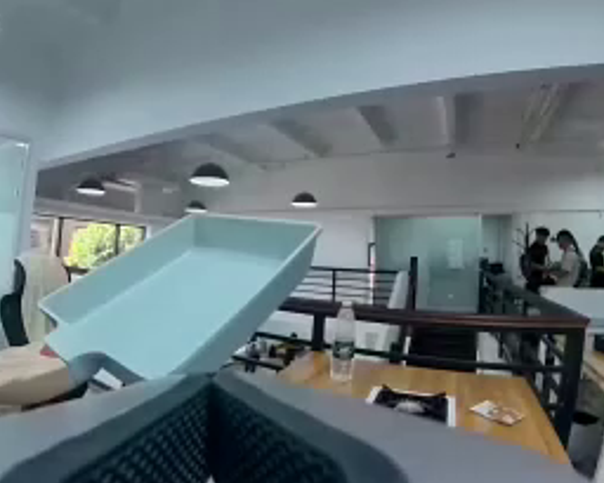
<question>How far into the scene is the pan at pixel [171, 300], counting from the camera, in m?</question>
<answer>0.296 meters</answer>
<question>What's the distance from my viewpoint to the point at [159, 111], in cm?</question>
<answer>246.0 centimeters</answer>
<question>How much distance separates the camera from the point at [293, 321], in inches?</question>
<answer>229.0 inches</answer>
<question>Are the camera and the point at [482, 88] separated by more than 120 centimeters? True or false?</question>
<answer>True</answer>
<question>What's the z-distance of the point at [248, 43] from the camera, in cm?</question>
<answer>218.2 centimeters</answer>
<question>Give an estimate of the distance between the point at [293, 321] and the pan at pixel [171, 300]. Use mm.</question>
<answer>5660 millimeters</answer>
